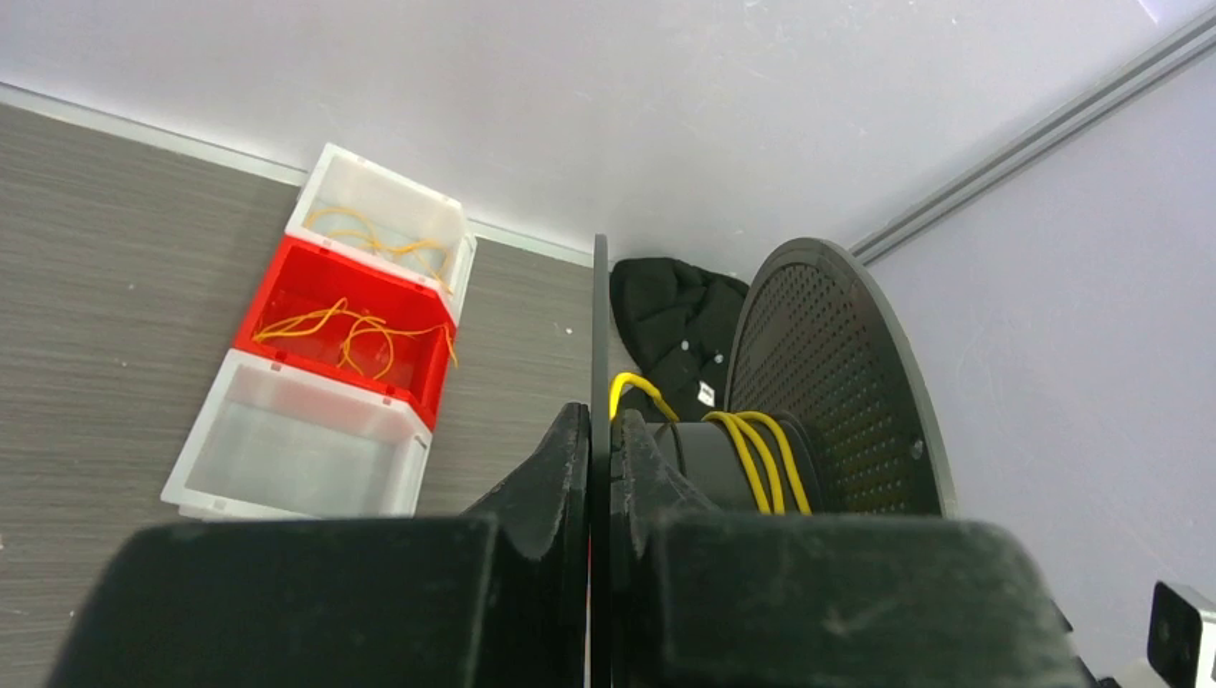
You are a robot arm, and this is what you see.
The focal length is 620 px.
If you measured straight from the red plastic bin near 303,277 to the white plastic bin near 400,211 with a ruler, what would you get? 140 mm
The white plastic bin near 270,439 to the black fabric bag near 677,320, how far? 498 mm
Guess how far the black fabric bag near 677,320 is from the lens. 826 mm
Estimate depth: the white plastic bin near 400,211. 667 mm
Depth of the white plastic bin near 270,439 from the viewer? 530 mm
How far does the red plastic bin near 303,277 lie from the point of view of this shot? 569 mm
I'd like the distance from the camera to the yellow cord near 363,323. 617 mm
